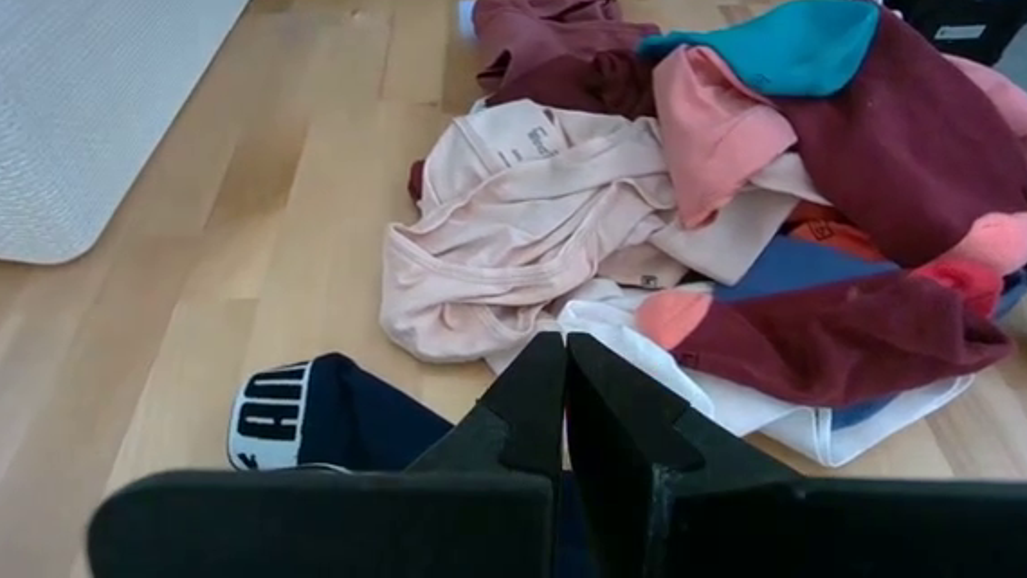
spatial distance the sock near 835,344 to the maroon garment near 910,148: 10.4 centimetres
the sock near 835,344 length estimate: 12.5 centimetres
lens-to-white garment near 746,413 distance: 23.5 centimetres
